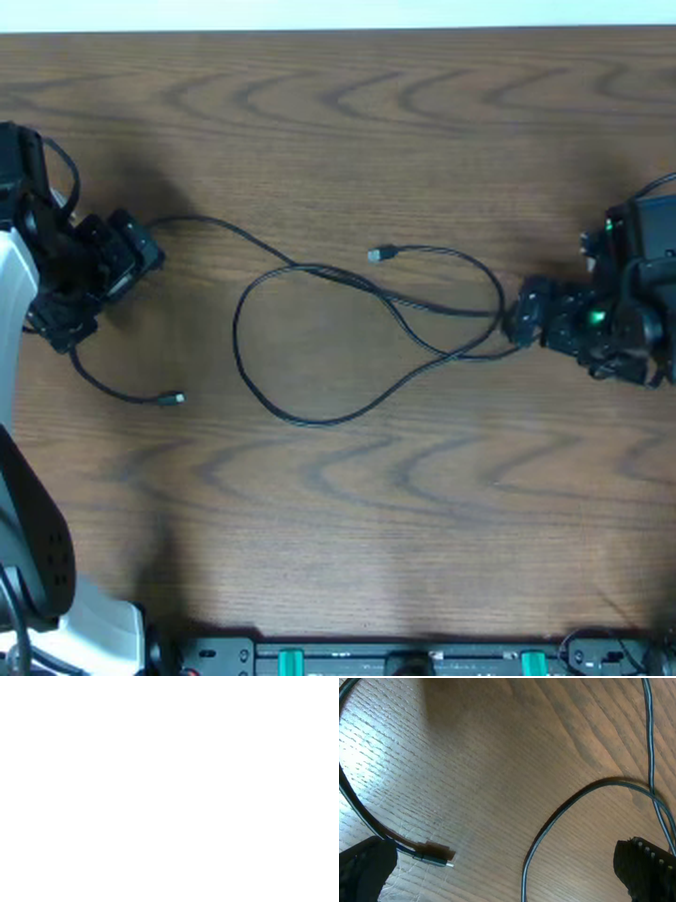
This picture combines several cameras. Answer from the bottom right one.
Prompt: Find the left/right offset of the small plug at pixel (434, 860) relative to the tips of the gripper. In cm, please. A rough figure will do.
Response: Left: 6 cm.

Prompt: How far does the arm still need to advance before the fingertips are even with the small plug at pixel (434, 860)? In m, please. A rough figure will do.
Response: Roughly 0.08 m.

